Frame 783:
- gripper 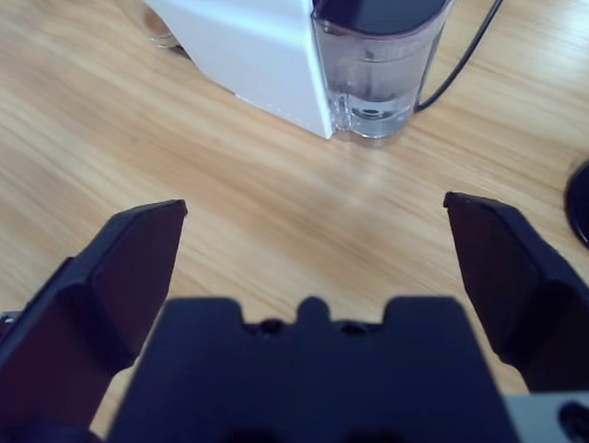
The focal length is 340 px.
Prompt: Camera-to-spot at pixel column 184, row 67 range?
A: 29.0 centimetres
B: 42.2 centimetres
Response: B

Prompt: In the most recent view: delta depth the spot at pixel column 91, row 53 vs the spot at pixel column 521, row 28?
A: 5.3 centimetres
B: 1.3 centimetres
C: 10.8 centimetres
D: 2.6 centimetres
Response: C

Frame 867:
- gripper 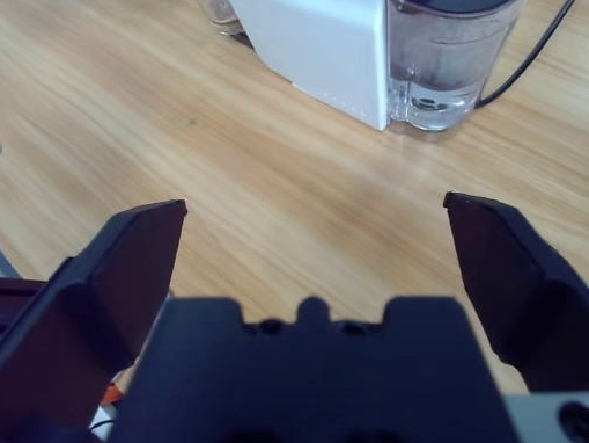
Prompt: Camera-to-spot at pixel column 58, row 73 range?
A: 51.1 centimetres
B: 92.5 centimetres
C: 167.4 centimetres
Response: A

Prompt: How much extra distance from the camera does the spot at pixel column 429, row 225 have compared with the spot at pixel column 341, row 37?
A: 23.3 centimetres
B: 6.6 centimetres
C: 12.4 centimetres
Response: B

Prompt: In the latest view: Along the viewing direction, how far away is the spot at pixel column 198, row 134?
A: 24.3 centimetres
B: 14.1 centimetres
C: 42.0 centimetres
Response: C

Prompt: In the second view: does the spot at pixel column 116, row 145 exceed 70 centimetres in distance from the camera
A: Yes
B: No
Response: B

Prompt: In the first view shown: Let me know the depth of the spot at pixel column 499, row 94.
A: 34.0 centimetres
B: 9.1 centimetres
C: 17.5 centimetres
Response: A

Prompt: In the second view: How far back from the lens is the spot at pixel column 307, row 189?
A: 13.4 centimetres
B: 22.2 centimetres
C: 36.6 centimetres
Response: C

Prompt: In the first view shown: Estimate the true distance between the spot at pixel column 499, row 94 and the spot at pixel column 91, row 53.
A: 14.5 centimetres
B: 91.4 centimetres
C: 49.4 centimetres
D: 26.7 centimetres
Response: C

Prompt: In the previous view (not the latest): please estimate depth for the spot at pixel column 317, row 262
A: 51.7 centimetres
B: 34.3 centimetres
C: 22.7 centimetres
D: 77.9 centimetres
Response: B

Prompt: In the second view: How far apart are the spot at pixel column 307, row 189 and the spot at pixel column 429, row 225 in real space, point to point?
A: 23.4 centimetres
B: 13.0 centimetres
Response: B

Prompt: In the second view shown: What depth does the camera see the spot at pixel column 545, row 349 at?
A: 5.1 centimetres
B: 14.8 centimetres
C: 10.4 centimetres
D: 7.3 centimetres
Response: D

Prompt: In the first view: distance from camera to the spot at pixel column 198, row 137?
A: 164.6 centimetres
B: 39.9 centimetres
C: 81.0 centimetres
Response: B

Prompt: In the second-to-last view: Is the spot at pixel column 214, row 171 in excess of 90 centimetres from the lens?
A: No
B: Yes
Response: A

